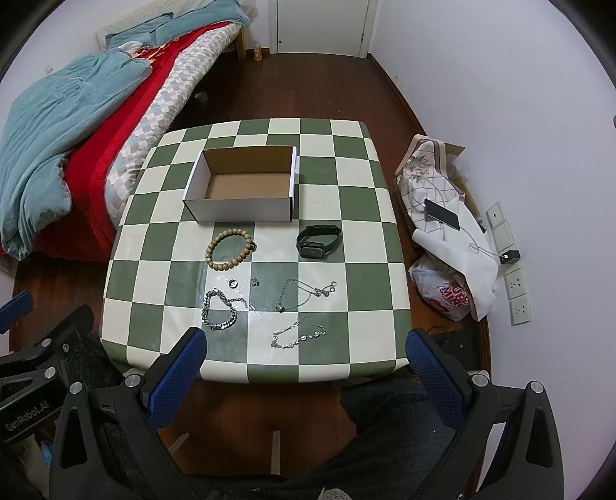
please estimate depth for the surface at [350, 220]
41.8 cm, roughly.

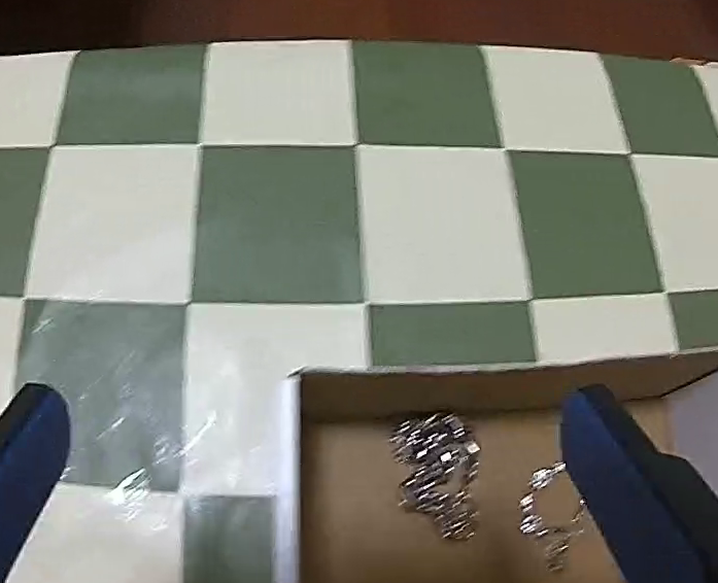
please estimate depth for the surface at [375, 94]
31.3 cm, roughly.

